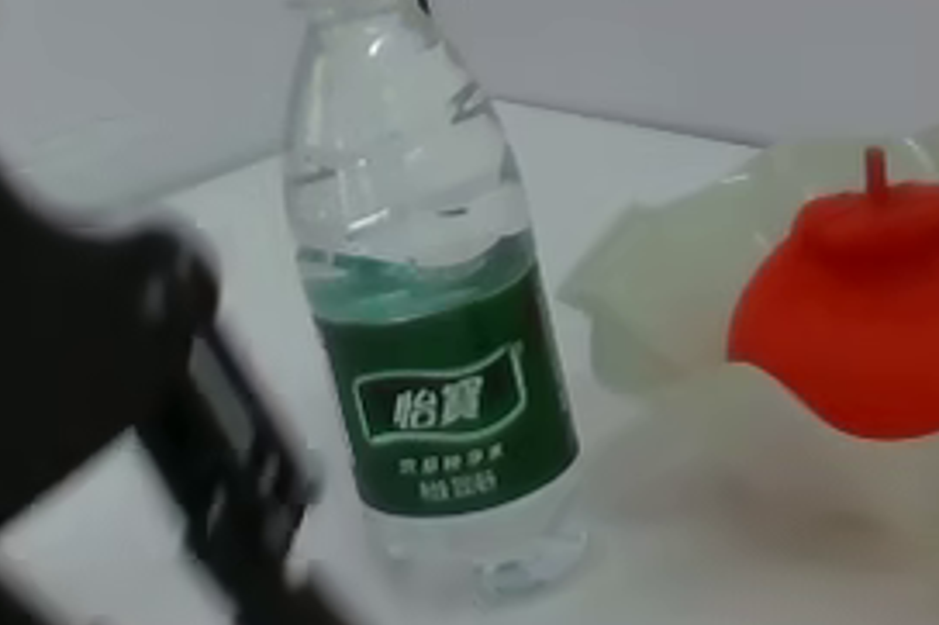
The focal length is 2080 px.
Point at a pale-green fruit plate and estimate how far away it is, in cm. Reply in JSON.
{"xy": [685, 281], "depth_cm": 60.2}
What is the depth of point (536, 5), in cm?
97.4
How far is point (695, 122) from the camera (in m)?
0.90
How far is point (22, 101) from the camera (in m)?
0.98
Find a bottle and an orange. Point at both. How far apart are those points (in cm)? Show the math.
Bottle: at (422, 257), depth ≈ 49.9 cm
Orange: at (906, 322), depth ≈ 51.6 cm
Difference in the image plane ≈ 12.1 cm
Depth difference = 51.6 − 49.9 = 1.7 cm
Total distance = √(difference in the image plane² + depth difference²) = √(12.1² + 1.7²) = 12.2 cm
